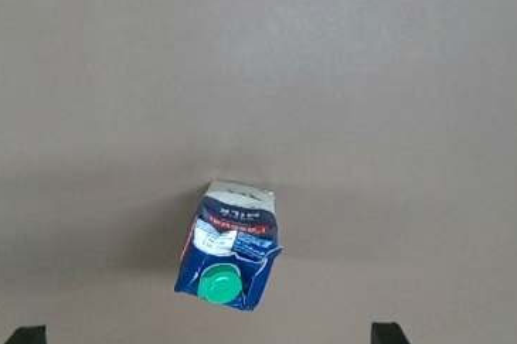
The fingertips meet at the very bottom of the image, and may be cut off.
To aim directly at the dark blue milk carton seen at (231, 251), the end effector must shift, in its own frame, down.
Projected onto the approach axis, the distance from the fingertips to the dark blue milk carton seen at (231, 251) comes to 25.5cm.
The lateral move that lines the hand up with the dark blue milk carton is 0.2cm to the right.
